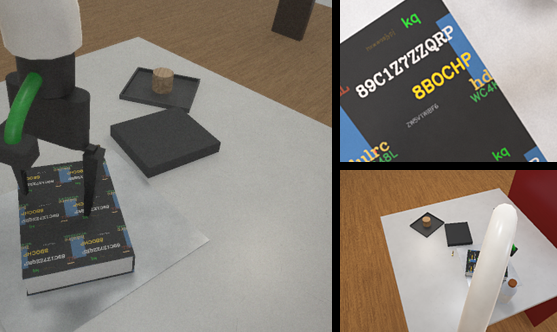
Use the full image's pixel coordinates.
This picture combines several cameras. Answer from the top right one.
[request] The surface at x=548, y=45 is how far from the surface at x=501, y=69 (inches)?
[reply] around 1.1 in
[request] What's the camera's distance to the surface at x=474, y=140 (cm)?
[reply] around 14.8 cm
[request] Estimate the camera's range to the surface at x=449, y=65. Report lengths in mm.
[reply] around 146 mm
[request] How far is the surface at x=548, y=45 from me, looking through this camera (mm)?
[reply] around 183 mm
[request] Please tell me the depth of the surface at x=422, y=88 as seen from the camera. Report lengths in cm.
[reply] around 14.6 cm
